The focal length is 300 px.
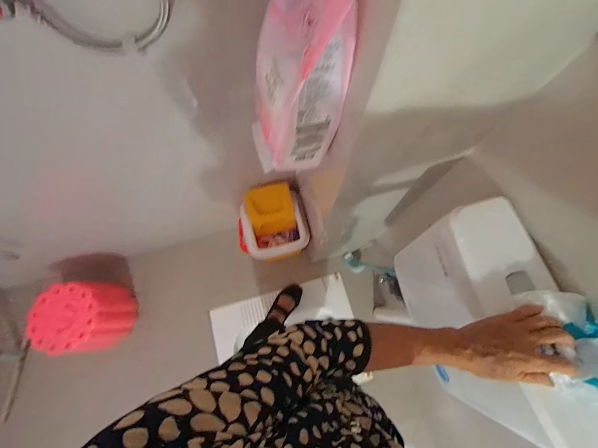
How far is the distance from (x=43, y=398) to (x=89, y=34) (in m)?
1.427

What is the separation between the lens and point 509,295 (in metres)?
0.419

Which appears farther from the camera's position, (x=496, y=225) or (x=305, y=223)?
(x=305, y=223)

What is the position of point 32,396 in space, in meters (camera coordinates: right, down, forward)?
(-1.053, 0.681, 1.167)

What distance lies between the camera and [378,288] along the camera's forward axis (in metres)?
1.244

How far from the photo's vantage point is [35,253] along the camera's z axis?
3.418ft

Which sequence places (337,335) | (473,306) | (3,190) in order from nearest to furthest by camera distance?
(337,335)
(473,306)
(3,190)

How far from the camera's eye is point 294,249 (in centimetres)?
103.2

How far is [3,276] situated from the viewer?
1024mm

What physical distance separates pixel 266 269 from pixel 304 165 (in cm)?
82.2

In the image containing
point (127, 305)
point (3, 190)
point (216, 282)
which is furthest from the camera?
point (216, 282)

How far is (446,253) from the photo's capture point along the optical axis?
48.6 centimetres

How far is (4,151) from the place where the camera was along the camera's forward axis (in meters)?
0.725

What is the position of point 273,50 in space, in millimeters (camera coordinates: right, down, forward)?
(-32, -218, 371)

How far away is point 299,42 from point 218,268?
3.599 feet

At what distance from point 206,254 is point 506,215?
1.107 meters

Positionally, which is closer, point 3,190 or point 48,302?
point 3,190

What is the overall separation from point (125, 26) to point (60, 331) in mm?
994

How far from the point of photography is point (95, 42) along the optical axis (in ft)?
1.474

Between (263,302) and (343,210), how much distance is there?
0.512 meters

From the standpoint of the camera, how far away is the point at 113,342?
3.863ft

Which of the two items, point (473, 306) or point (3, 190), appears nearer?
point (473, 306)

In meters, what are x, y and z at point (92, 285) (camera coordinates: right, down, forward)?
(-0.735, 0.218, 1.051)
